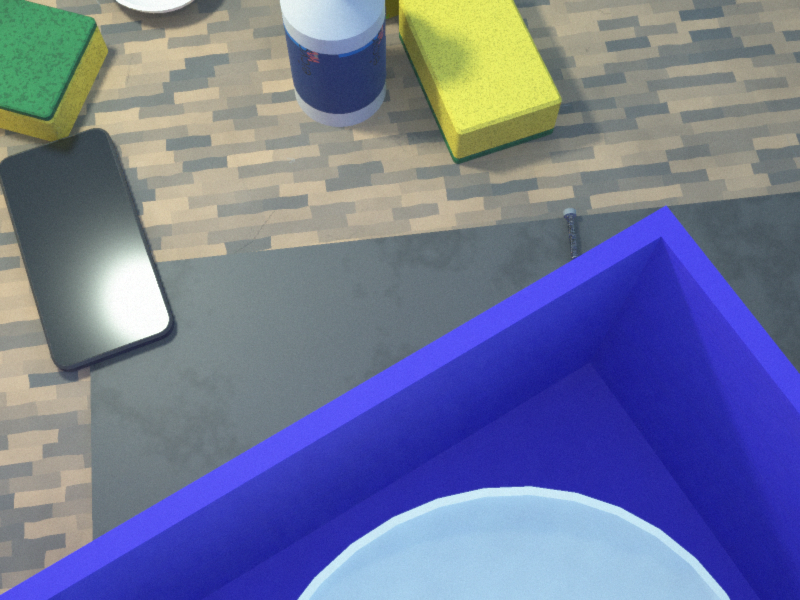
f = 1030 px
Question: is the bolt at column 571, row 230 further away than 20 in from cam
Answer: yes

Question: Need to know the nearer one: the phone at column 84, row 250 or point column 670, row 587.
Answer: Point column 670, row 587 is closer to the camera.

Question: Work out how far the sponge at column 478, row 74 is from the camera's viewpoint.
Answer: Depth: 24.1 in.

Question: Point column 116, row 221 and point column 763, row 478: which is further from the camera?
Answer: Point column 116, row 221 is further away.

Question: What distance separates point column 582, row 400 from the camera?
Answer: Its depth is about 22.5 in.

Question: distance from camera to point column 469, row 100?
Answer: That's 23.8 in.

